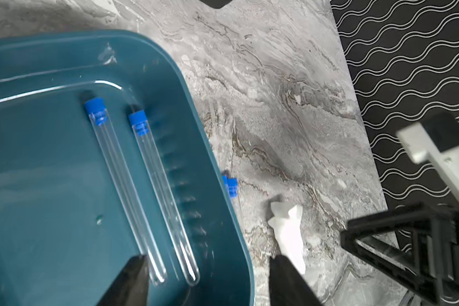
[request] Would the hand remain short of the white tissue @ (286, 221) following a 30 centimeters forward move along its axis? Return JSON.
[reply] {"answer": false}
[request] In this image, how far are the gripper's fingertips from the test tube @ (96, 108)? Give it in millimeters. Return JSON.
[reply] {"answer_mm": 182}
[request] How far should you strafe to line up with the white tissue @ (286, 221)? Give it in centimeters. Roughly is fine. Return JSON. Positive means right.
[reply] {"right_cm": 10}
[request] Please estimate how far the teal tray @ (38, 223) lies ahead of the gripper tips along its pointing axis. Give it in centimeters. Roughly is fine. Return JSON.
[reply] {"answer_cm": 8}
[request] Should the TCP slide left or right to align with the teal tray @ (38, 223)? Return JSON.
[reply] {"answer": "left"}
